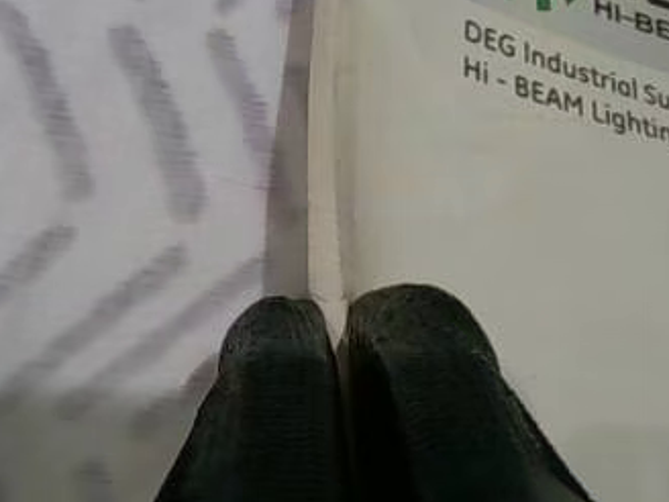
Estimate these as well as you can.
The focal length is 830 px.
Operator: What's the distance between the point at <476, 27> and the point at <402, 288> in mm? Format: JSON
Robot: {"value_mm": 60}
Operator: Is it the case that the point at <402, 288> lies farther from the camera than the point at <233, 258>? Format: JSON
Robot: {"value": false}
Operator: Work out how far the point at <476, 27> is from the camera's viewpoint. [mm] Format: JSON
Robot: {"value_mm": 134}
